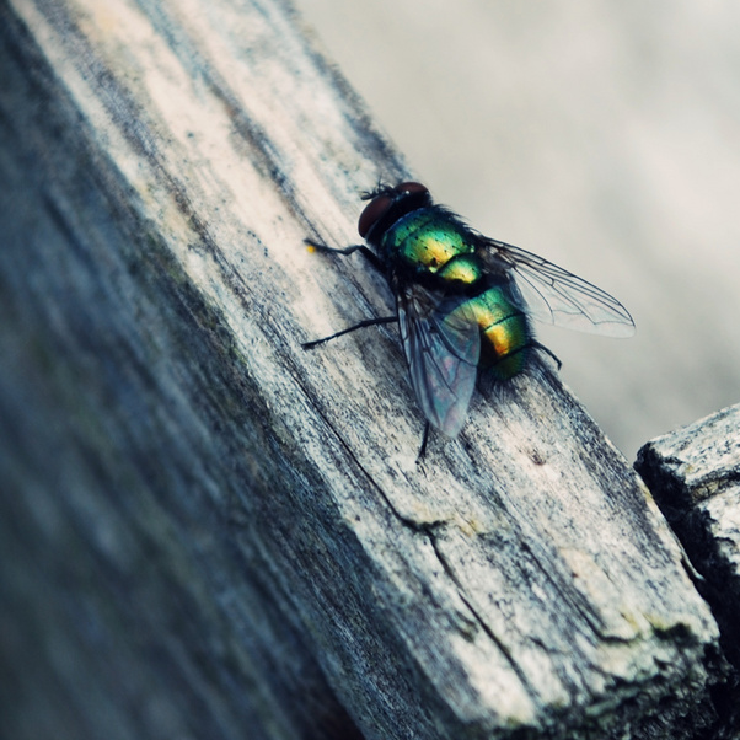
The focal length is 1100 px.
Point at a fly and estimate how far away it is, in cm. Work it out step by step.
Position in the image: (465, 300)
Edges: (305, 239), (623, 337)
Apparent size = sqrt((623 - 305)**2 + (337 - 239)**2) = 333 px
True size ~ 1.3 cm
Depth = focal length * true size / apparent size = 1100 * 1.3 / 333 = 4.3 cm
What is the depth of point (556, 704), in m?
0.029
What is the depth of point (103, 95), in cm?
4.0
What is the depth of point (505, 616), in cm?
3.0
